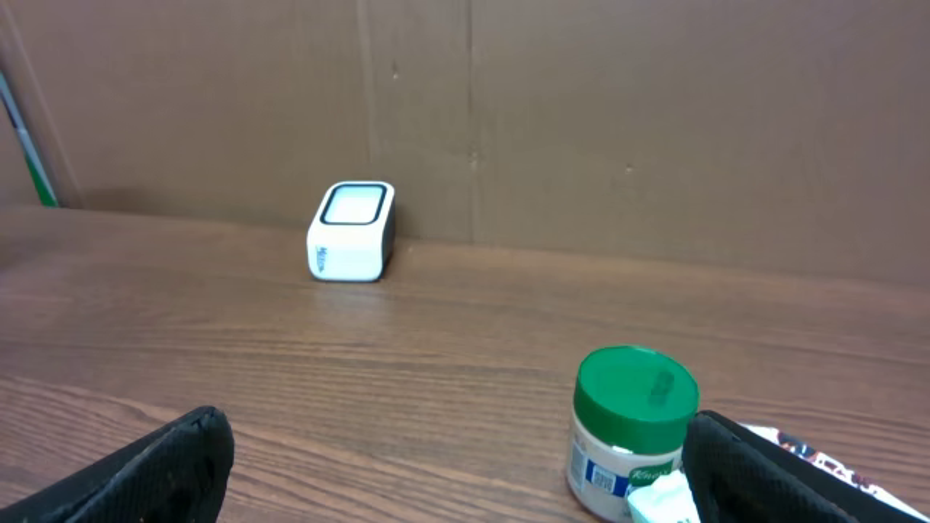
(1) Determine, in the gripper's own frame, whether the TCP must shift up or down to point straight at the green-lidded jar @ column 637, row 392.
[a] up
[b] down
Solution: b
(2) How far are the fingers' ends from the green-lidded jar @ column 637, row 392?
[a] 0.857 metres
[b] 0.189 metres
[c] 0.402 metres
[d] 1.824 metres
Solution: b
